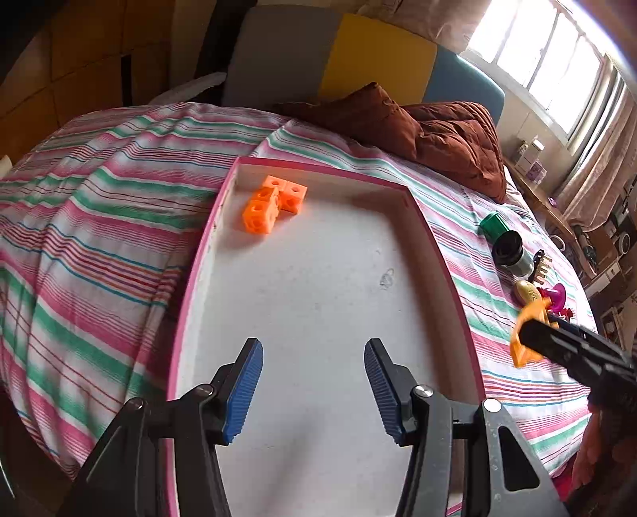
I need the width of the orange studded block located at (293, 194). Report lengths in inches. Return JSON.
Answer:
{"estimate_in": 0.9}
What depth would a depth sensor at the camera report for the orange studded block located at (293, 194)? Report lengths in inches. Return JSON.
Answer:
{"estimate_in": 8.1}
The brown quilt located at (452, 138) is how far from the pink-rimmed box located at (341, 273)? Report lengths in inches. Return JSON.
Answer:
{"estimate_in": 16.5}
